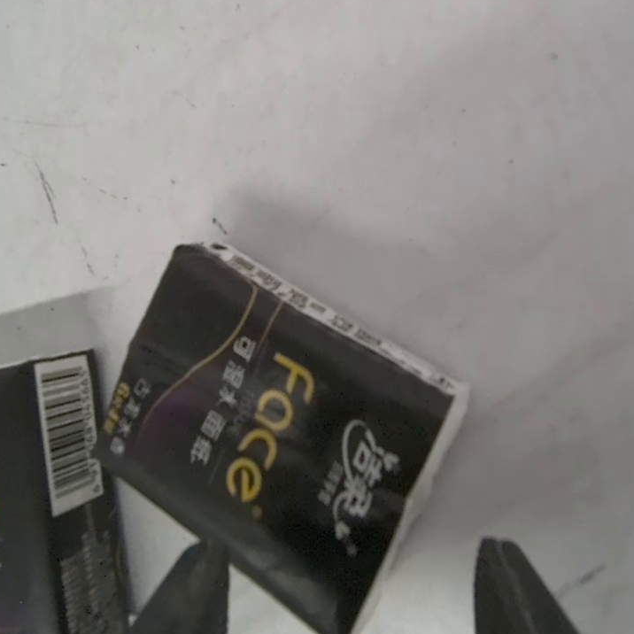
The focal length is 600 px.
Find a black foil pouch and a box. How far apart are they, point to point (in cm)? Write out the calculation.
Black foil pouch: at (276, 425), depth ~ 10.7 cm
Box: at (11, 517), depth ~ 12.6 cm
Offset in the image plane ~ 6.3 cm
Depth offset = 12.6 - 10.7 = 1.9 cm
Straight-line distance = sqrt(offset in the image plane**2 + depth offset**2) = sqrt(6.3**2 + 1.9**2) = 6.6 cm
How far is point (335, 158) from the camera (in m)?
0.128
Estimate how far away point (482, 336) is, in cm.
11.8
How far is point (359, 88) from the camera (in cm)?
12.7
